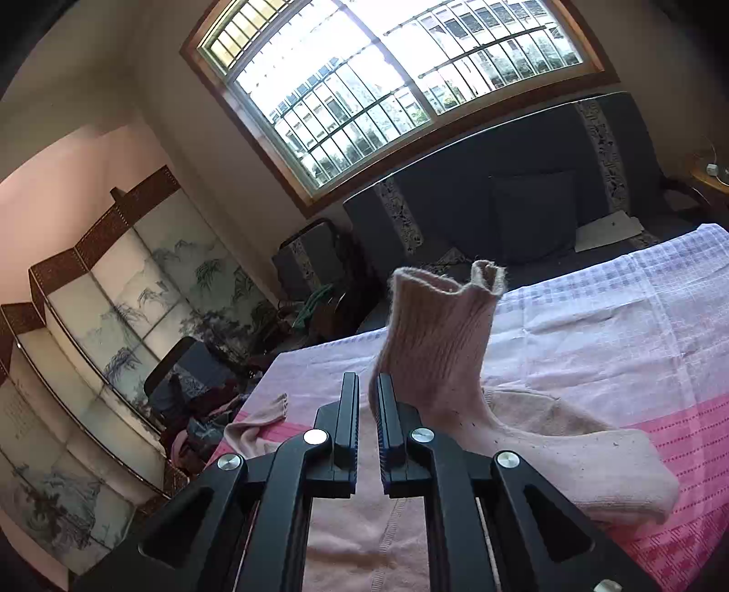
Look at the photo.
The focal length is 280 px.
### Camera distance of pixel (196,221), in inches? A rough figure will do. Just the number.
71

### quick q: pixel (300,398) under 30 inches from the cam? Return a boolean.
true

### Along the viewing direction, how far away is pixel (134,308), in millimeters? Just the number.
1526

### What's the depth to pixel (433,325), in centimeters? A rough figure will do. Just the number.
13

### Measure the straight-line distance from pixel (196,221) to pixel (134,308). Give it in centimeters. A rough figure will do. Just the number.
81

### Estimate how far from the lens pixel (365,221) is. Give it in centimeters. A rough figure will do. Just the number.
138

